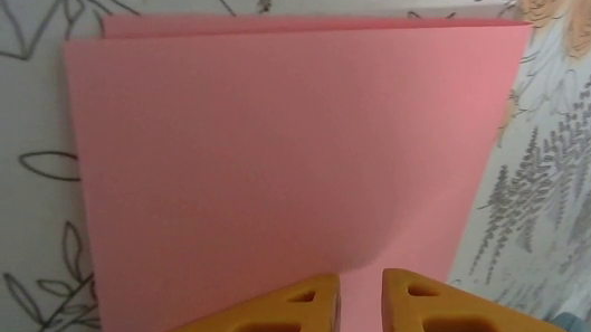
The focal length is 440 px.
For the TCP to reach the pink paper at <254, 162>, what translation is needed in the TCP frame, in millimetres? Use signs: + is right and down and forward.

(-17, -38, -10)

